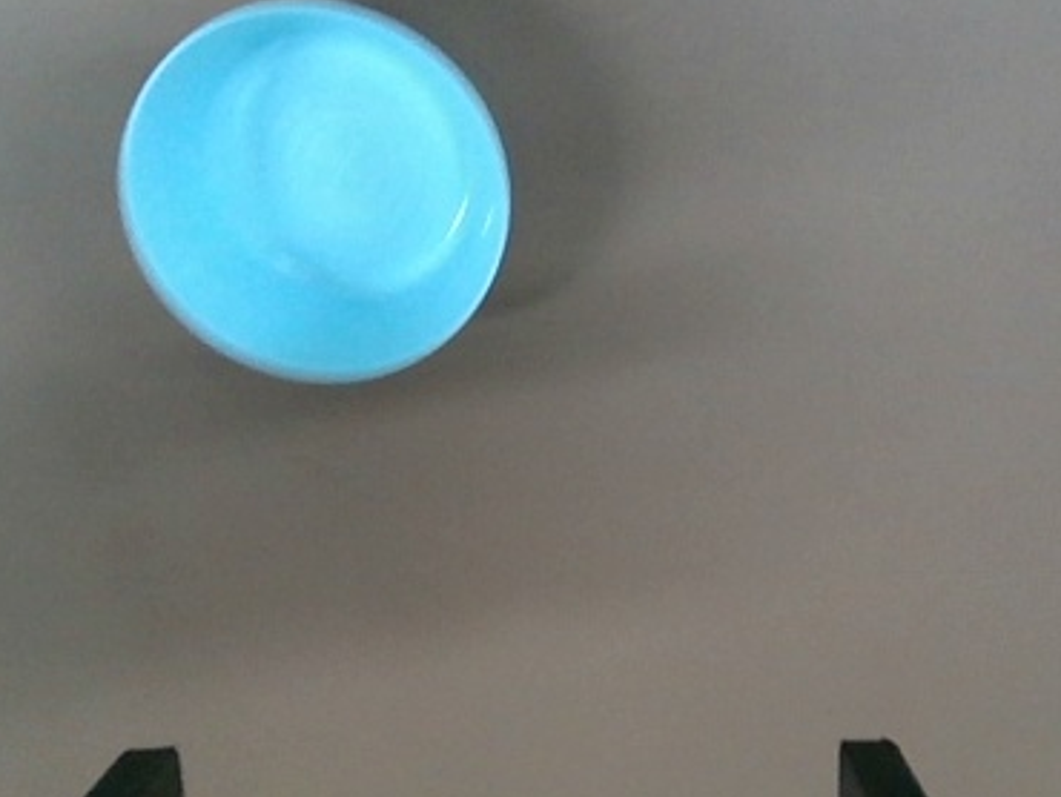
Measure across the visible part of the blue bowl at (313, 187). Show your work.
Real size ≈ 12.1 cm
Opposite edges: (119, 192), (508, 192)
Apparent size = 508 − 119 = 389 px
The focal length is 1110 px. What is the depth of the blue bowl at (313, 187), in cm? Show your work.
Distance = focal length × real size / apparent size = 1110 × 12.1 / 389 = 34.5 cm
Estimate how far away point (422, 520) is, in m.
0.44
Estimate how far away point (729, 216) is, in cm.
38.7
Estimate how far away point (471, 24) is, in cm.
36.5
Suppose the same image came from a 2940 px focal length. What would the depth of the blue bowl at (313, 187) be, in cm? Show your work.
Distance = focal length × real size / apparent size = 2940 × 12.1 / 389 = 91.4 cm
